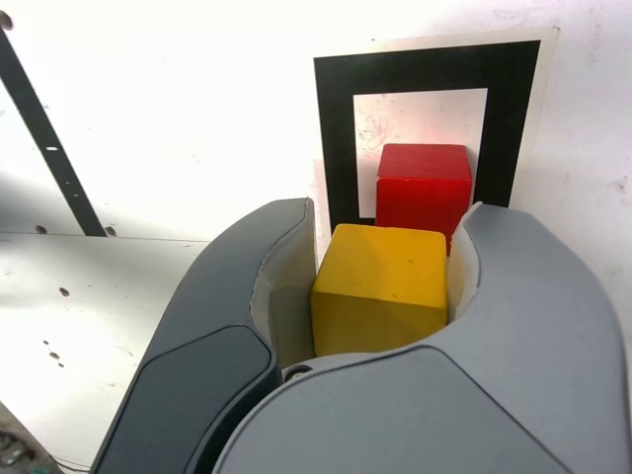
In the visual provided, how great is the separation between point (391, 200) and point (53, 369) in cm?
44.1

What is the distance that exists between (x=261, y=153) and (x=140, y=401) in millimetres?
170

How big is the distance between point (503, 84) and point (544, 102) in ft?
0.067

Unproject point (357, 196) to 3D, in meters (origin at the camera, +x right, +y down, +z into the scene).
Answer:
(0.025, -0.023, 0.218)

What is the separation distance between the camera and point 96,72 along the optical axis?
211 millimetres

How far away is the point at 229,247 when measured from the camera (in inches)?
3.76

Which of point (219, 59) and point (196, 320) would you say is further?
point (219, 59)

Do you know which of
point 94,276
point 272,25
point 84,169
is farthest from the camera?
point 94,276

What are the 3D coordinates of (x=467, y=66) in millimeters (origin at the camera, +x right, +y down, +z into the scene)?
(69, -76, 170)

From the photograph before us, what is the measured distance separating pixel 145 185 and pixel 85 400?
1.124 feet

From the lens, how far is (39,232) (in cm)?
29.6

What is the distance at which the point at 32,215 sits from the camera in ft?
0.943

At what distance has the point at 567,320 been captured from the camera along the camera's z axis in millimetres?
65

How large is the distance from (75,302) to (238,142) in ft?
0.778

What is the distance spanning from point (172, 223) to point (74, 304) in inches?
6.23

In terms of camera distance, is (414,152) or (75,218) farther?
(75,218)

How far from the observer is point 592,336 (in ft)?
0.204

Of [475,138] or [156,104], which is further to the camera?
[156,104]

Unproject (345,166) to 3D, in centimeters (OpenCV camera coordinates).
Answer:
(1.8, -3.9, 21.0)

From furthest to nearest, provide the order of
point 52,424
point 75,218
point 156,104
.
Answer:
point 52,424
point 75,218
point 156,104

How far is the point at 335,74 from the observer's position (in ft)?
0.605

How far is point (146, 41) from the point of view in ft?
0.640

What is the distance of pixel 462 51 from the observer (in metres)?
0.167
